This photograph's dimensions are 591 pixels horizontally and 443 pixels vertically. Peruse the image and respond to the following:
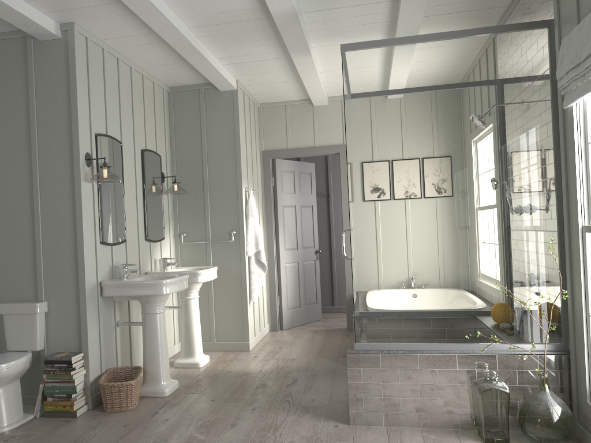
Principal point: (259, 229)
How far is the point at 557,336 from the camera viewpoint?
115 inches

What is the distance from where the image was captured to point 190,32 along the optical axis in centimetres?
388

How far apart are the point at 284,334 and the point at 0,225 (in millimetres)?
3361

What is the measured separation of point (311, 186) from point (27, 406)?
429cm

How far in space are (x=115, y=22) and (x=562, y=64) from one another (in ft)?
9.49

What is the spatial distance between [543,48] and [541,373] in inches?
72.1

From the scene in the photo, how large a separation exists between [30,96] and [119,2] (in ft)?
3.22

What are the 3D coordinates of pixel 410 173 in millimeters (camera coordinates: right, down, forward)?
(917, -338, 3100)

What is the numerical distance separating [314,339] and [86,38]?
373 cm

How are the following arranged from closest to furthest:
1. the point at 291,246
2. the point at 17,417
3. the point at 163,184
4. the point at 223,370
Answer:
the point at 17,417
the point at 223,370
the point at 163,184
the point at 291,246

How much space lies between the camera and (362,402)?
3124mm

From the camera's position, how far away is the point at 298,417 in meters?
3.32

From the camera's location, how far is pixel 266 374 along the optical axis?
4.36 m

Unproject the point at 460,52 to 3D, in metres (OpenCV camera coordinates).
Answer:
(1.20, -1.05, 3.03)

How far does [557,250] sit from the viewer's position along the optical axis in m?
2.93

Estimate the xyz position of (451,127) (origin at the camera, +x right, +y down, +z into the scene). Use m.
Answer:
(1.15, -0.61, 3.05)

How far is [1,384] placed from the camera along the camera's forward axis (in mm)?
3354

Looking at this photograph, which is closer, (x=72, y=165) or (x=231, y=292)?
(x=72, y=165)

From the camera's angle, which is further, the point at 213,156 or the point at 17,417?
the point at 213,156

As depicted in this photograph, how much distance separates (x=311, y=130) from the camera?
6104 mm

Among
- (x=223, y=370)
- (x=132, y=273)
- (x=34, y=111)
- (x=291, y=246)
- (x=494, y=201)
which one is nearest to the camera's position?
(x=494, y=201)

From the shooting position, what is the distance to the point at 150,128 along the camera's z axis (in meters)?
4.91

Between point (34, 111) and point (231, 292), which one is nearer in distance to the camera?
point (34, 111)
